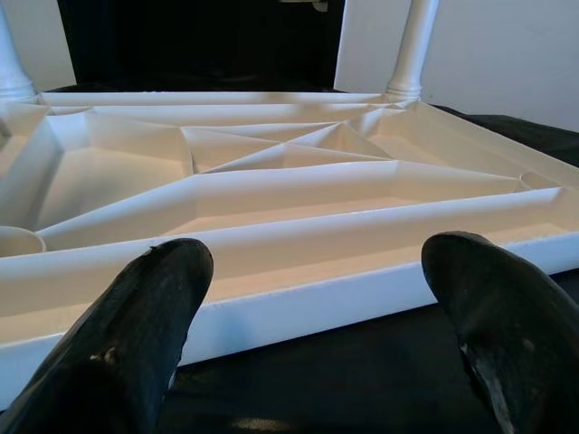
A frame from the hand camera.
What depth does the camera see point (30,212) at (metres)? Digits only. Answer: 0.202
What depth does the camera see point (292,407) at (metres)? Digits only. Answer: 0.137
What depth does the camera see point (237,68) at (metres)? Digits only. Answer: 0.822
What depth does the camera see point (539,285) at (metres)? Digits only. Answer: 0.066
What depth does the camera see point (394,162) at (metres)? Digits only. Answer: 0.245
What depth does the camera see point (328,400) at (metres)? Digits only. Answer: 0.140
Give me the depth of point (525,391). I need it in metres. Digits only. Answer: 0.064
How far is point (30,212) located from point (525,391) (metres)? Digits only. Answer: 0.232
